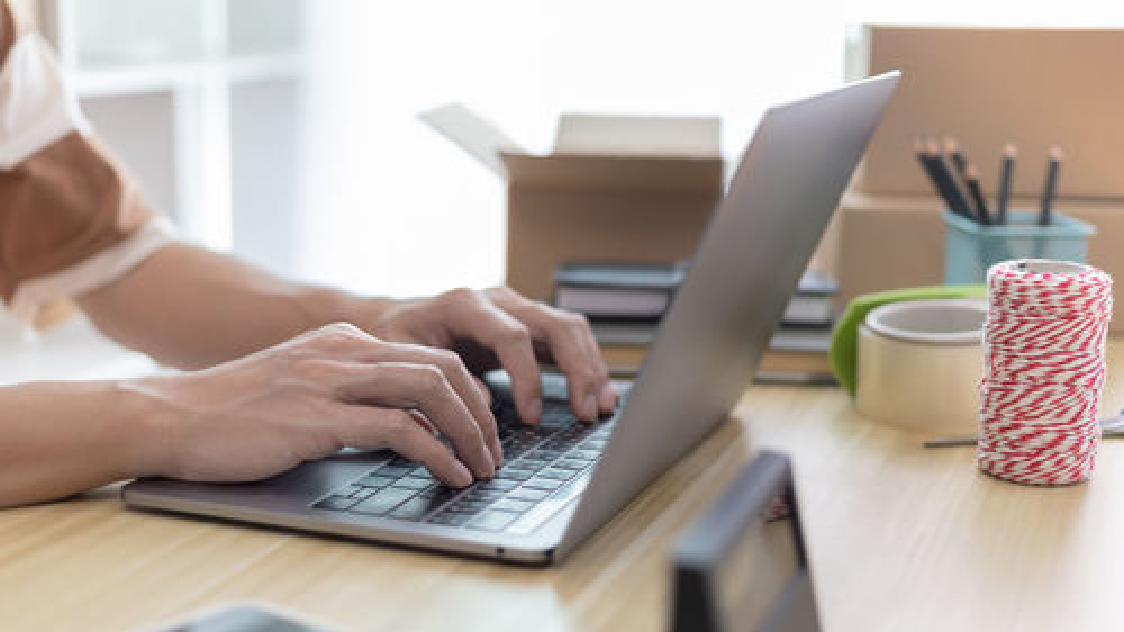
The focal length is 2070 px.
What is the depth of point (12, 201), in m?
1.339
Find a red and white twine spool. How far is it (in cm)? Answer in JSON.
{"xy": [1044, 369], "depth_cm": 96.7}
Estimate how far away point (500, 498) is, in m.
0.916
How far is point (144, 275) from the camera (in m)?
1.330
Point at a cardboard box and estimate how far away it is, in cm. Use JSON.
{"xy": [596, 190], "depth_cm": 135.4}
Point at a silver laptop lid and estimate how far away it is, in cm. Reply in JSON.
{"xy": [736, 289], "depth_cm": 92.5}
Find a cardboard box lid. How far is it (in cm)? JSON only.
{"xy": [596, 151], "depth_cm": 131.4}
